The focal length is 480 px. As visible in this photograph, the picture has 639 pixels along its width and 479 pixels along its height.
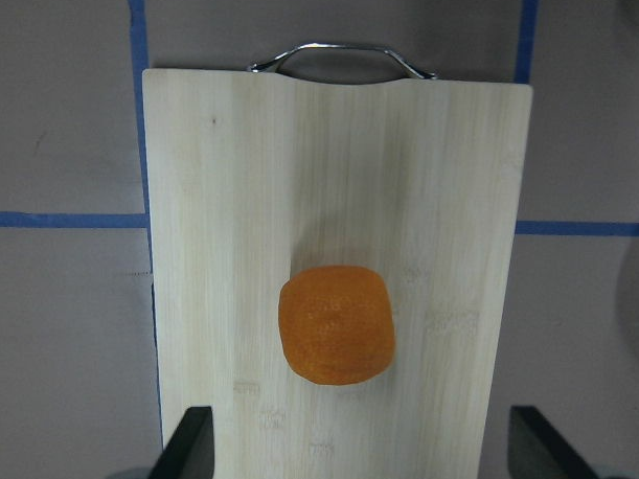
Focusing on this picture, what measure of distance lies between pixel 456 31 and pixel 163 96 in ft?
0.604

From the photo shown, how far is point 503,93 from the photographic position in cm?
30.4

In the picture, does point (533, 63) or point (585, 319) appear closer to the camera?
point (533, 63)

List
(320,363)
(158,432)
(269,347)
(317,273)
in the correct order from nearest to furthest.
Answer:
(320,363) < (317,273) < (269,347) < (158,432)

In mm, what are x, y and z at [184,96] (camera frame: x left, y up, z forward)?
(82, 87, 297)

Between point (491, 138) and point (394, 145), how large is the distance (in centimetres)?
6.2

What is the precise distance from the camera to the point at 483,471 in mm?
384

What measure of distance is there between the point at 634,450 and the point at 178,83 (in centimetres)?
43.9

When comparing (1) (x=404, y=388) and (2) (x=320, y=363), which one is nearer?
(2) (x=320, y=363)

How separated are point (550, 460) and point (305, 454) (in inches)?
10.76

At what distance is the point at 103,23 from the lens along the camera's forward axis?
0.962 ft

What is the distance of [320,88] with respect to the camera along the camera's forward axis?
0.981 ft

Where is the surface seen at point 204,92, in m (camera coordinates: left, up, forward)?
(0.070, 0.089, 0.297)

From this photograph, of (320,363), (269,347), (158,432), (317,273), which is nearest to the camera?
(320,363)

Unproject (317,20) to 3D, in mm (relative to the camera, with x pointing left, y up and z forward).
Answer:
(1, 133, 297)

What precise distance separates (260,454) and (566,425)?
0.238 meters

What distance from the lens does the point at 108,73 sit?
0.300m

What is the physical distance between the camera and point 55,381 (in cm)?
35.4

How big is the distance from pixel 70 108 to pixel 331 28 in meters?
0.170

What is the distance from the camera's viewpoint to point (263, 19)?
0.296 meters

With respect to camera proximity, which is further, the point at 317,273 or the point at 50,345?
the point at 50,345

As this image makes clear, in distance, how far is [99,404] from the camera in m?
0.360

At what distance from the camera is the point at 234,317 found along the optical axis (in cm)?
33.3
